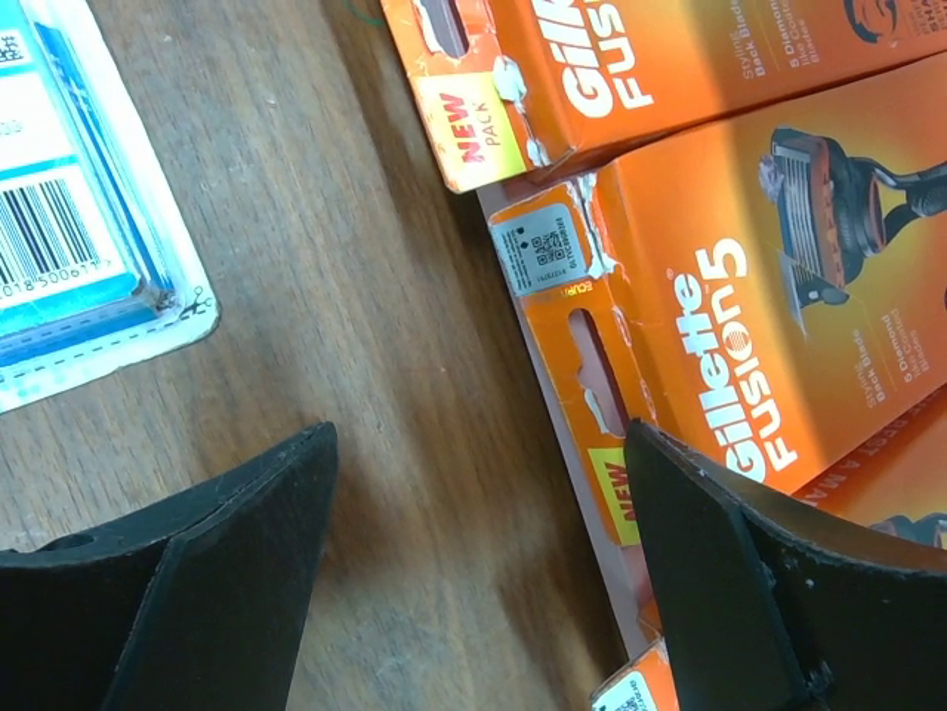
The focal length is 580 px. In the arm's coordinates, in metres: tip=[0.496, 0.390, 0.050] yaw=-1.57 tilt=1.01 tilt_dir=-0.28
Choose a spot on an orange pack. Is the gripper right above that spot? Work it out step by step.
Orange pack: pixel (734, 288)
Where the gripper would land: (441, 430)
Offset right in the image ≈ 0.061 m
Offset up in the image ≈ 0.038 m
Image right, in the arm's axes = (cos(yaw), sin(yaw)) = (cos(-1.57), sin(-1.57)) = (0.001, -1.000)
Image up, in the arm's axes = (-sin(yaw), cos(yaw)) = (1.000, 0.001)
Move = offset right * image right + offset up * image up = 0.061 * (0.001, -1.000) + 0.038 * (1.000, 0.001) = (0.038, -0.061) m
Target = tip + move = (0.496, 0.390) + (0.038, -0.061) = (0.534, 0.329) m
Distance to move = sqrt(0.038^2 + (-0.061)^2) = 0.072 m
Lined up (within 0.02 m)? 0.072 >= 0.02, so no
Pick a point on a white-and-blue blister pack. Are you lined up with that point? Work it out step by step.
White-and-blue blister pack: pixel (107, 292)
Where the gripper would land: (441, 430)
Offset right in the image ≈ -0.085 m
Offset up in the image ≈ 0.032 m
Image right, in the arm's axes = (cos(yaw), sin(yaw)) = (cos(-1.57), sin(-1.57)) = (0.001, -1.000)
Image up, in the arm's axes = (-sin(yaw), cos(yaw)) = (1.000, 0.001)
Move = offset right * image right + offset up * image up = -0.085 * (0.001, -1.000) + 0.032 * (1.000, 0.001) = (0.032, 0.085) m
Target = tip + move = (0.496, 0.390) + (0.032, 0.085) = (0.528, 0.475) m
Distance to move = sqrt(0.032^2 + 0.085^2) = 0.091 m
Lined up (within 0.02 m)? 0.091 >= 0.02, so no
